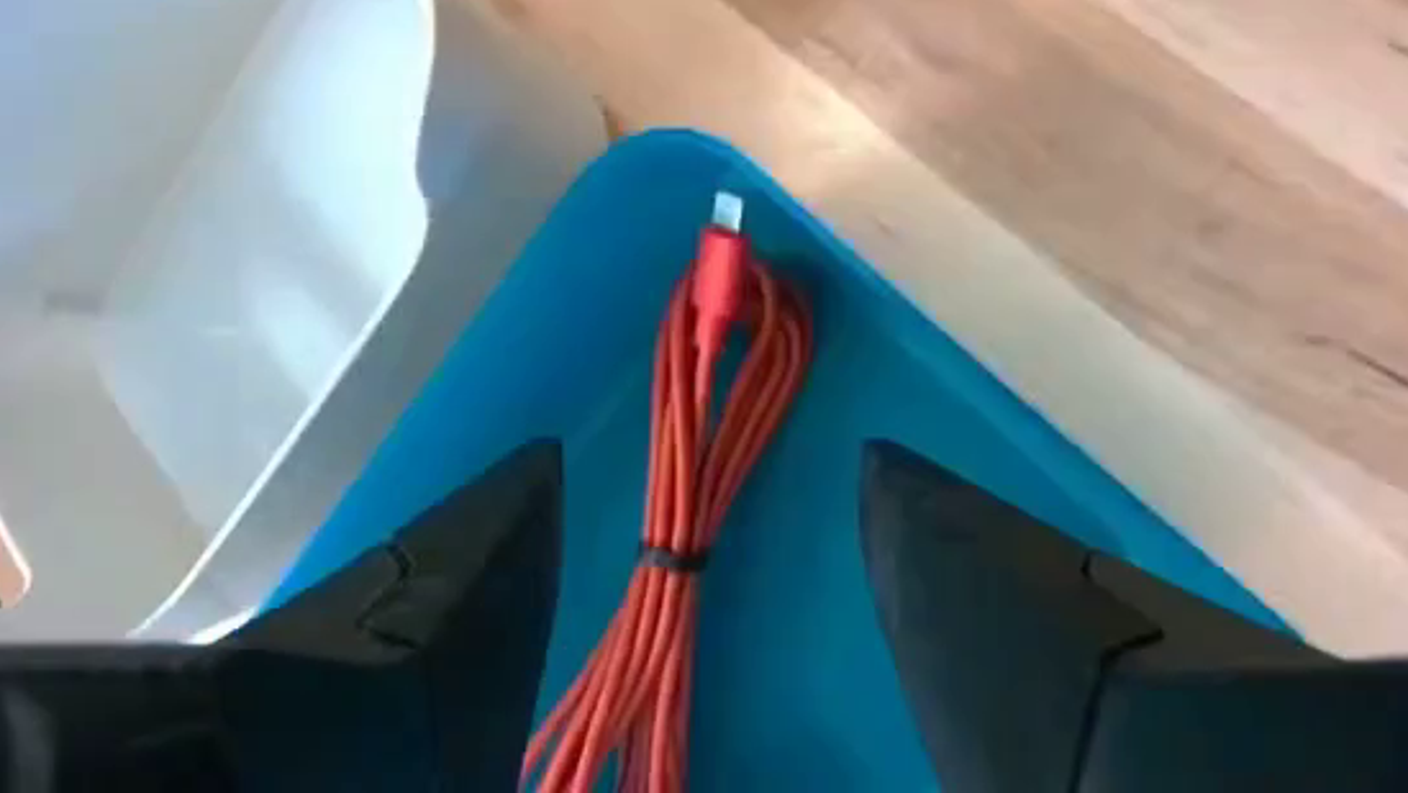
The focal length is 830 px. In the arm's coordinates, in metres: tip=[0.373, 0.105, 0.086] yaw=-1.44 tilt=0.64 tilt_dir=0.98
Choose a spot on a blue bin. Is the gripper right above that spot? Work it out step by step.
Blue bin: at (988, 424)
Going straight down, the gripper lands at: (893, 443)
Offset right in the image ≈ 0.020 m
Offset up in the image ≈ 0.004 m
Image right, in the arm's axes = (cos(yaw), sin(yaw)) = (cos(-1.44), sin(-1.44)) = (0.130, -0.991)
Image up, in the arm's axes = (-sin(yaw), cos(yaw)) = (0.991, 0.130)
Move = offset right * image right + offset up * image up = 0.020 * (0.130, -0.991) + 0.004 * (0.991, 0.130) = (0.007, -0.019) m
Target = tip + move = (0.373, 0.105) + (0.007, -0.019) = (0.380, 0.086) m
Length of the move = sqrt(0.007^2 + (-0.019)^2) = 0.02025 m
Lined up (within 0.02 m)? 0.02025 >= 0.02, so no
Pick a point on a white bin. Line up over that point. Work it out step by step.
White bin: at (137, 281)
Going straight down, the gripper lands at: (893, 443)
Offset right in the image ≈ -0.250 m
Offset up in the image ≈ 0.050 m
Image right, in the arm's axes = (cos(yaw), sin(yaw)) = (cos(-1.44), sin(-1.44)) = (0.130, -0.991)
Image up, in the arm's axes = (-sin(yaw), cos(yaw)) = (0.991, 0.130)
Move = offset right * image right + offset up * image up = -0.250 * (0.130, -0.991) + 0.050 * (0.991, 0.130) = (0.017, 0.254) m
Target = tip + move = (0.373, 0.105) + (0.017, 0.254) = (0.390, 0.359) m
Length of the move = sqrt(0.017^2 + 0.254^2) = 0.255 m
Lined up before moving (within 0.02 m)? 0.255 >= 0.02, so no
